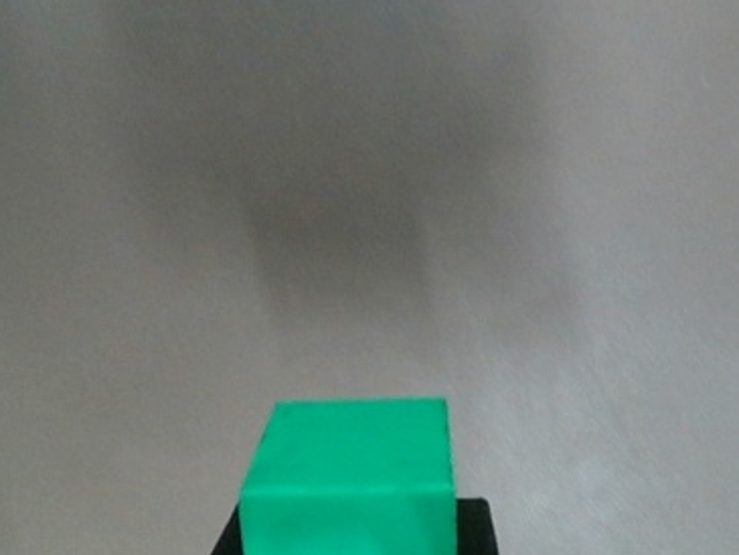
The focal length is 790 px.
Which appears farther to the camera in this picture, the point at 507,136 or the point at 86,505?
the point at 86,505

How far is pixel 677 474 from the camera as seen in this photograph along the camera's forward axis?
242mm

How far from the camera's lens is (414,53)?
0.767 ft

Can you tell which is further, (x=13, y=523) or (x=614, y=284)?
(x=13, y=523)

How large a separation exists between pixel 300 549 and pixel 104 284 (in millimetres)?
151

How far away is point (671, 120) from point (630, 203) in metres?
0.027

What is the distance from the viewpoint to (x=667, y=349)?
23.8 cm

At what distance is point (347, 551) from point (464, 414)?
0.126m

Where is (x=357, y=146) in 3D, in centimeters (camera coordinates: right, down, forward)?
(-0.3, -4.0, 23.9)

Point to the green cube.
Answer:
[351,553]

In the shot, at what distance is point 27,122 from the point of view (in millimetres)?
248

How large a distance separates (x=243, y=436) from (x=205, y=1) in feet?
0.446

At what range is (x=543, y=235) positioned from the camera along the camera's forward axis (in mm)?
237

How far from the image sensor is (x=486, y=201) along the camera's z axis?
0.779 feet

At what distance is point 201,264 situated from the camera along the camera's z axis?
24.9 centimetres

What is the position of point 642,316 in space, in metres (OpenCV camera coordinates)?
(0.084, 0.012, 0.237)

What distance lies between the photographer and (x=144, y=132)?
0.245 metres
